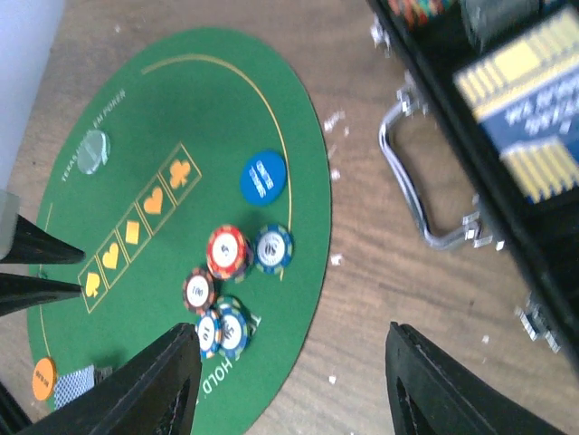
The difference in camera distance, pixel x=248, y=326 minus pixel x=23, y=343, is -20 centimeters.
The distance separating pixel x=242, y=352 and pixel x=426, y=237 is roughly 17 centimeters.
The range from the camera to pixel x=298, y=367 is 27 centimeters.
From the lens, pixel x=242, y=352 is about 29 centimeters away.
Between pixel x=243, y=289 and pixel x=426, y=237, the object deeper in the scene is pixel x=243, y=289.
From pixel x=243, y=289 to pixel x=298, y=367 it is 8 centimeters.
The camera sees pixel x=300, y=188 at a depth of 29 centimeters.
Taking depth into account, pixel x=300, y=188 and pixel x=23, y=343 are 47 centimeters apart.
